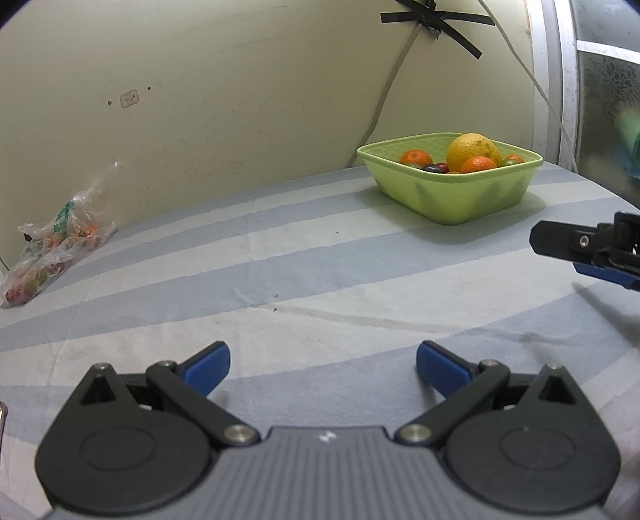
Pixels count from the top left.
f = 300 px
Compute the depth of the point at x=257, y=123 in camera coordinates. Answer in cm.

about 41.9 centimetres

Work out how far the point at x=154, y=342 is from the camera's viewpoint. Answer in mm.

about 201 millimetres

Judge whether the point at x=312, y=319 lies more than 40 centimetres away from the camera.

no

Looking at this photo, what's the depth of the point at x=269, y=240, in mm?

about 294 millimetres

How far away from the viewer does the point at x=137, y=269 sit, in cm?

about 30.4 centimetres

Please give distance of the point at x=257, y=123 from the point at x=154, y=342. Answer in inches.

about 14.4 inches

